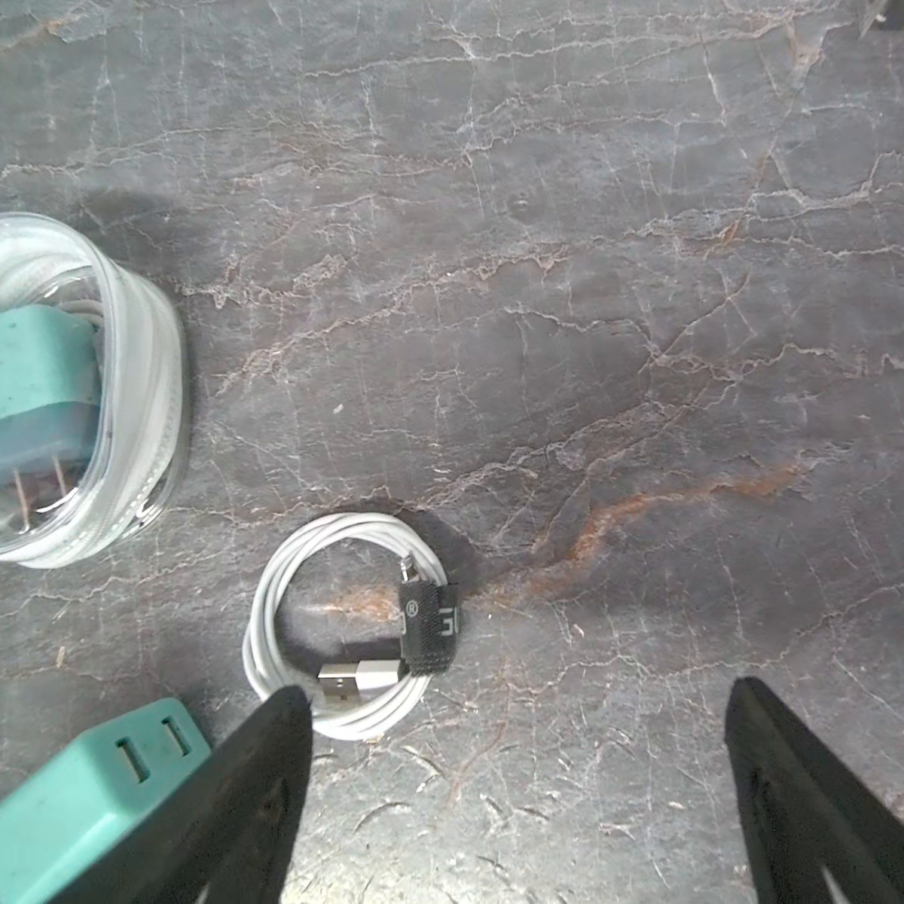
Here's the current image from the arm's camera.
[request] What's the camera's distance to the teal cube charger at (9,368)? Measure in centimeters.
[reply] roughly 15.9 cm
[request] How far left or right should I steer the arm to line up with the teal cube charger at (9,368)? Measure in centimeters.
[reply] 16.0 cm left
